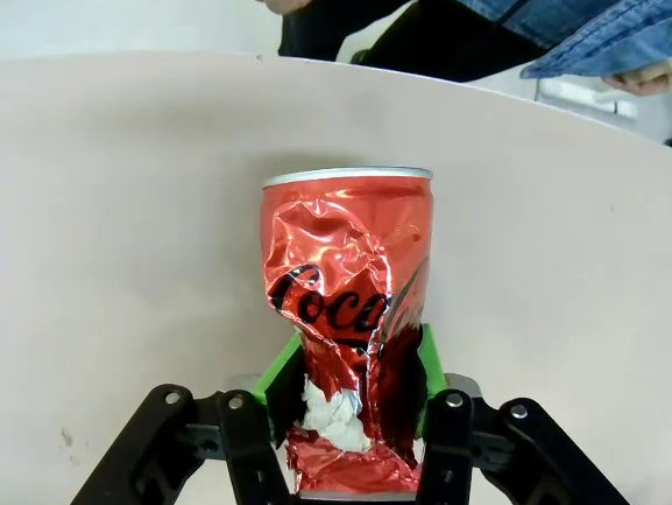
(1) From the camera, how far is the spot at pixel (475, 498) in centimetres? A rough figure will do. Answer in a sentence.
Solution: It's about 21 cm away.
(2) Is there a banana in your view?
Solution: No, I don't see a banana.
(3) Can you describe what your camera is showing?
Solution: A crumpled, torn drink can is held between my gripper's jaws above a pale surface, with people partly visible in the background.
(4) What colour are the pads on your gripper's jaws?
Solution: They are green and black.
